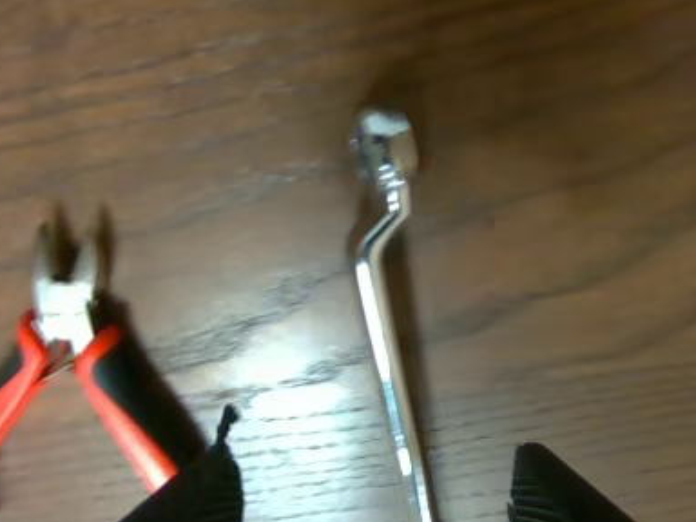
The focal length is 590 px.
closest between point [501, 147] and point [435, 501] - Point [501, 147].
depth reading for point [212, 35] - 13 cm.
point [441, 316] camera range - 14 cm.
distance between point [435, 501] and point [66, 319] - 11 cm.
point [560, 267] distance to camera - 14 cm.
spatial distance point [501, 147] to point [441, 316] - 4 cm.
